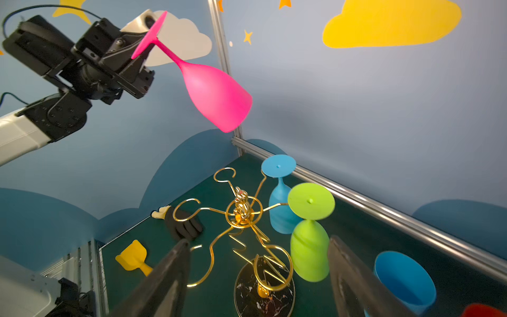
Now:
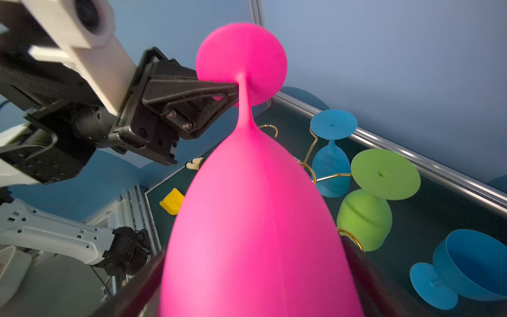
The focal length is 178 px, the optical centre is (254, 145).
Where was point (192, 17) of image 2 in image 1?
[171, 81]
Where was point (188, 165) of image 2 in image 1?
[154, 214]
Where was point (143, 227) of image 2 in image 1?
[91, 289]
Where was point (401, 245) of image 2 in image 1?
hidden
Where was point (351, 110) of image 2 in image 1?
[306, 157]
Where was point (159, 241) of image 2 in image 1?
[107, 305]
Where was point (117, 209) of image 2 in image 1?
[61, 270]
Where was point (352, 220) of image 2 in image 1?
[298, 250]
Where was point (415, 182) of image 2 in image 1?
[331, 205]
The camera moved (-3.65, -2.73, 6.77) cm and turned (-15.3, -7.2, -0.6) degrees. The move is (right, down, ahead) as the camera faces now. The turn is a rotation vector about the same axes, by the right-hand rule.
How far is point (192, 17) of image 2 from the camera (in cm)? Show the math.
Same point in image 1: (171, 81)
Lens distortion: small, but non-square pixels can throw off triangulation
Depth by eye ≈ 60.8 cm
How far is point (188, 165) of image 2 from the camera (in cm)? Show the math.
Same point in image 1: (154, 214)
Lens distortion: small
Without the rotation = (154, 214) rotated by (15.3, 7.2, 0.6) degrees = (186, 160)
Parallax in y = 160 - 165 = -5 px, too small to triangulate
Depth by eye ≈ 73.1 cm
